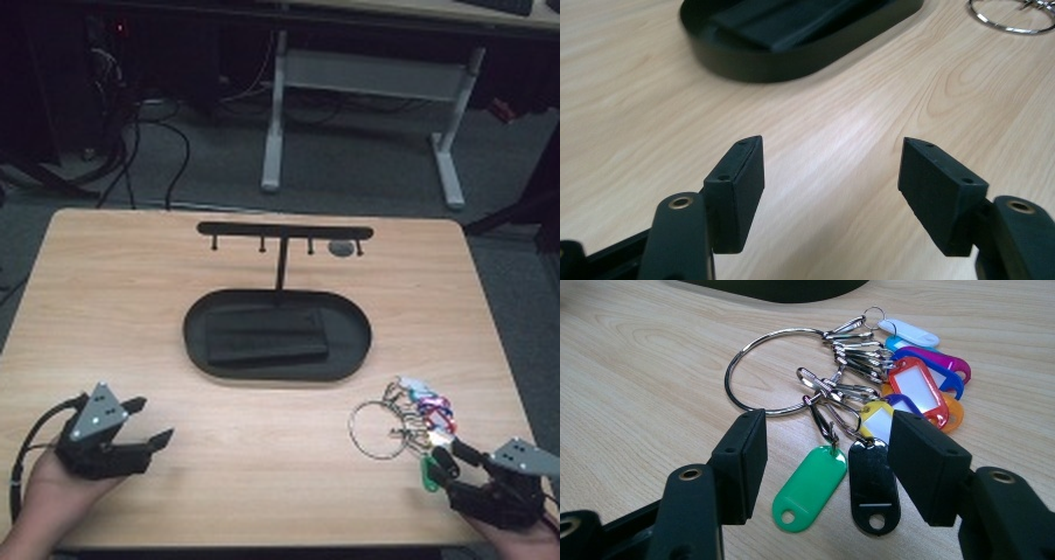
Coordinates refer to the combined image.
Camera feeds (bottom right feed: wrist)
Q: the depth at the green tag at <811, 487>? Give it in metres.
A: 0.121m
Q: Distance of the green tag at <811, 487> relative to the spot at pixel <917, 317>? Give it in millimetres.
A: 164mm
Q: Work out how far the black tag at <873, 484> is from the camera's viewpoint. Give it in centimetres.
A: 11.7cm
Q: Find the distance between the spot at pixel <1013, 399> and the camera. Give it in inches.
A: 5.7in
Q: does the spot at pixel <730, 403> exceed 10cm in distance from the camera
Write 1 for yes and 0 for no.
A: 1
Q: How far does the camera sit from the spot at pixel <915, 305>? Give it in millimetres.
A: 212mm
